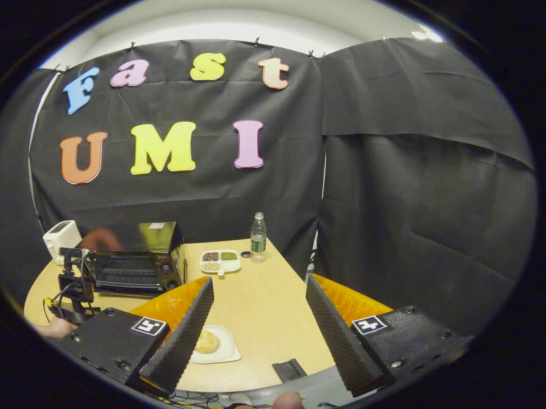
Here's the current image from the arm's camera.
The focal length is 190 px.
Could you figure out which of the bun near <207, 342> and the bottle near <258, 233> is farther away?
the bottle
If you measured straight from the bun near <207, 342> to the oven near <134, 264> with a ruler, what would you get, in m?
0.420 metres
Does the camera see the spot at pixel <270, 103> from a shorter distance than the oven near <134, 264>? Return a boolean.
false
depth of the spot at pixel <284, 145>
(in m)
1.017 metres
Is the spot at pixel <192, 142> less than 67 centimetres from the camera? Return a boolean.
false
